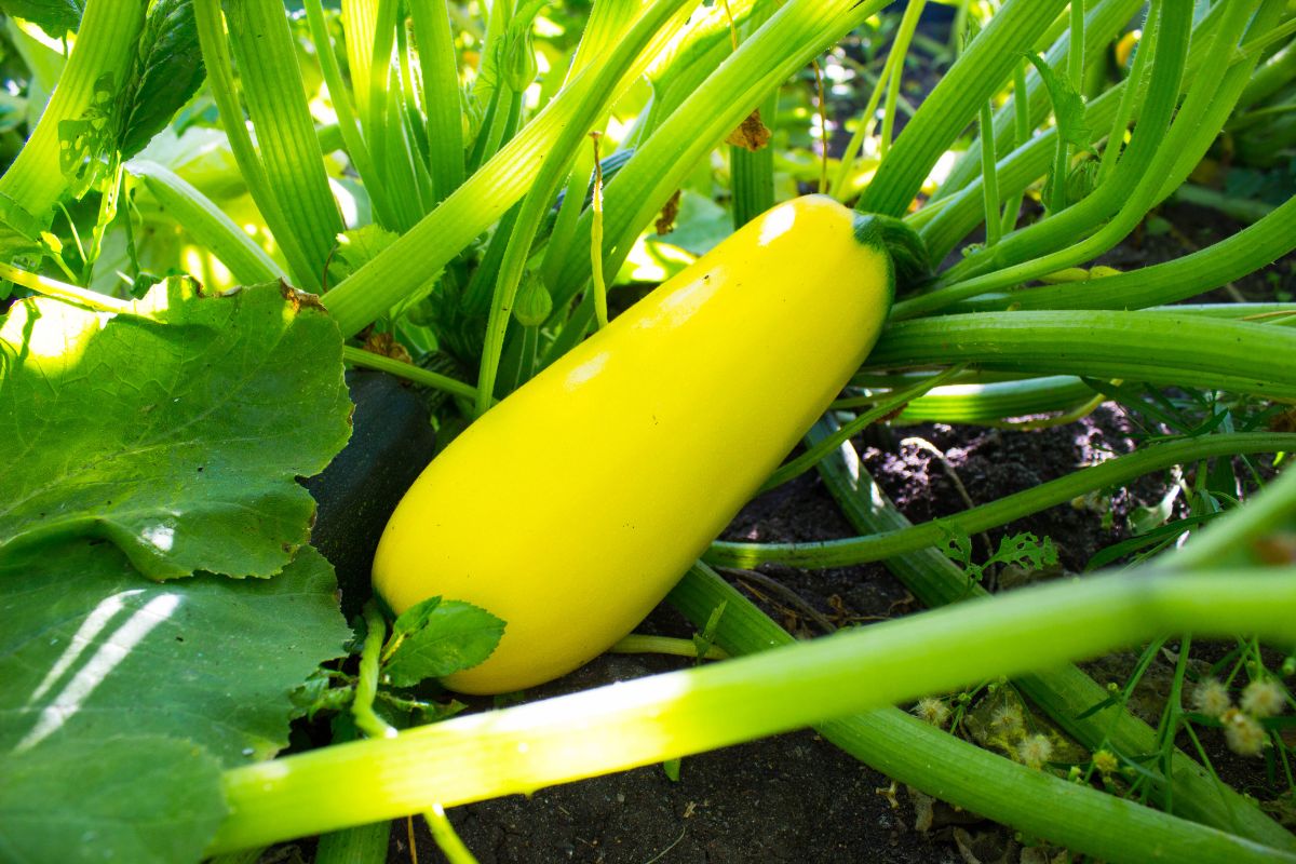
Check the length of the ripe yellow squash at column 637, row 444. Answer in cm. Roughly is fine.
around 25cm
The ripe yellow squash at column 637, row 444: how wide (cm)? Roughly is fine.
around 9cm
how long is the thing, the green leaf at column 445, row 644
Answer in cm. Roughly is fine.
around 5cm
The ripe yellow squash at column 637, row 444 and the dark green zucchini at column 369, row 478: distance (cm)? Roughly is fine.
around 13cm
